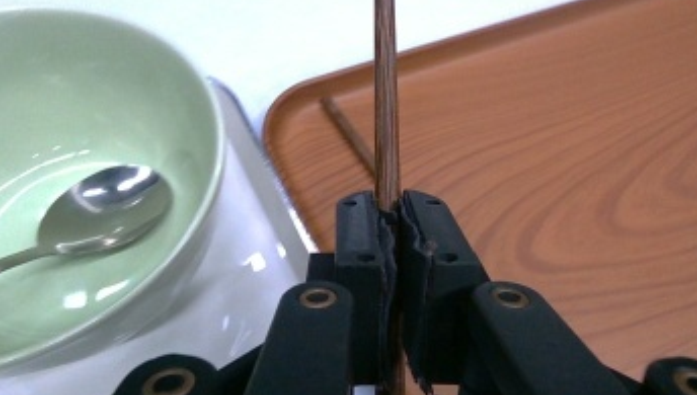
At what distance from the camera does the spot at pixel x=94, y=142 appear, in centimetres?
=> 17.8
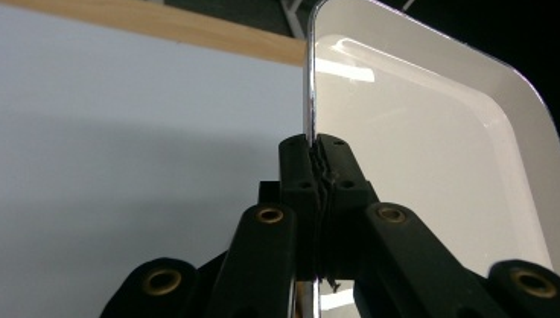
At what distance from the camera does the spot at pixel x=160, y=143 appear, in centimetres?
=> 28.3
